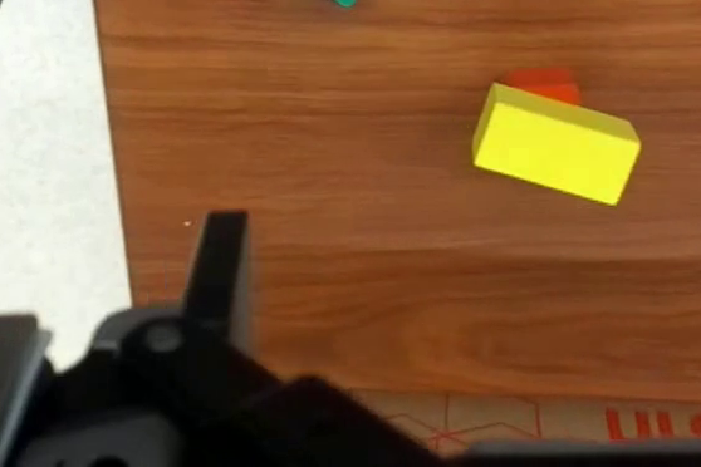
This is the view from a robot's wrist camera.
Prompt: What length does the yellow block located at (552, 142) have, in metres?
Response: 0.064 m.

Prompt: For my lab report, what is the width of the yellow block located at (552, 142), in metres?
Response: 0.035 m.

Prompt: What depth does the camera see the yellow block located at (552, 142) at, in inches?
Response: 14.7 in.

